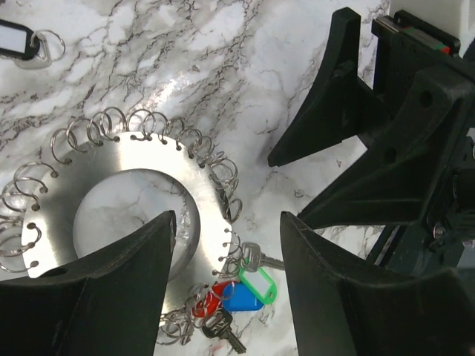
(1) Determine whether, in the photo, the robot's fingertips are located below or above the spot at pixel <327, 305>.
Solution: Above.
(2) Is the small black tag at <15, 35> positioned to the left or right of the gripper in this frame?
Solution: Left.
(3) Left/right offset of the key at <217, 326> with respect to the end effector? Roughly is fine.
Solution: Left by 1cm.
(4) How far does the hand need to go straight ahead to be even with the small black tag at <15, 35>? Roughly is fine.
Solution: 10cm.
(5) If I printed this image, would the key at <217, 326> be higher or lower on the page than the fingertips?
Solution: Lower.
